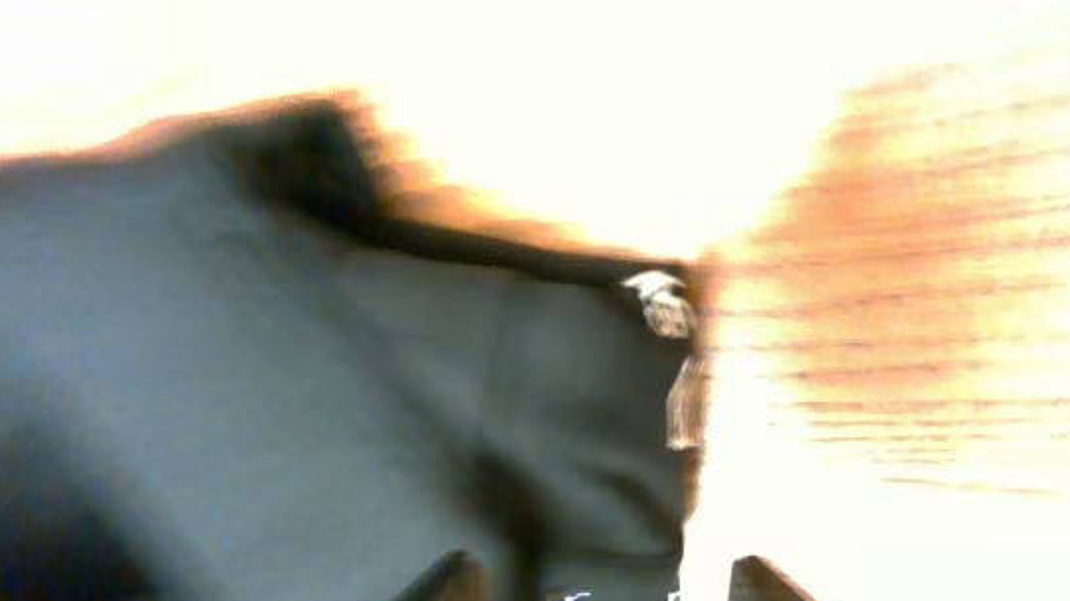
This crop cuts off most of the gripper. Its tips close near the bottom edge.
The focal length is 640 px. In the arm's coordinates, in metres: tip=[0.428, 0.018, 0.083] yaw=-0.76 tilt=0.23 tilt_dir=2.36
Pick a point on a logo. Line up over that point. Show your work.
Logo: at (663, 302)
Where the gripper would land: (676, 357)
Offset right in the picture: about -0.004 m
Offset up in the picture: about 0.013 m
Picture right, in the arm's axes = (cos(yaw), sin(yaw)) = (cos(-0.76), sin(-0.76)) = (0.725, -0.689)
Picture up, in the arm's axes = (-sin(yaw), cos(yaw)) = (0.689, 0.725)
Move = offset right * picture right + offset up * picture up = -0.004 * (0.725, -0.689) + 0.013 * (0.689, 0.725) = (0.006, 0.012) m
New position = tip + move = (0.428, 0.018) + (0.006, 0.012) = (0.434, 0.030) m
Length of the move = sqrt(0.006^2 + 0.012^2) = 0.013 m
Lined up before moving (within 0.02 m)? 0.013 < 0.02, so yes
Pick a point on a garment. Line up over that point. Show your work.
Garment: at (316, 397)
Where the gripper would land: (676, 357)
Offset right in the picture: about -0.087 m
Offset up in the picture: about -0.007 m
Picture right, in the arm's axes = (cos(yaw), sin(yaw)) = (cos(-0.76), sin(-0.76)) = (0.725, -0.689)
Picture up, in the arm's axes = (-sin(yaw), cos(yaw)) = (0.689, 0.725)
Move = offset right * picture right + offset up * picture up = -0.087 * (0.725, -0.689) + (-0.007) * (0.689, 0.725) = (-0.068, 0.055) m
New position = tip + move = (0.428, 0.018) + (-0.068, 0.055) = (0.360, 0.073) m
Length of the move = sqrt((-0.068)^2 + 0.055^2) = 0.087 m
Lined up before moving (within 0.02 m)? 0.087 >= 0.02, so no
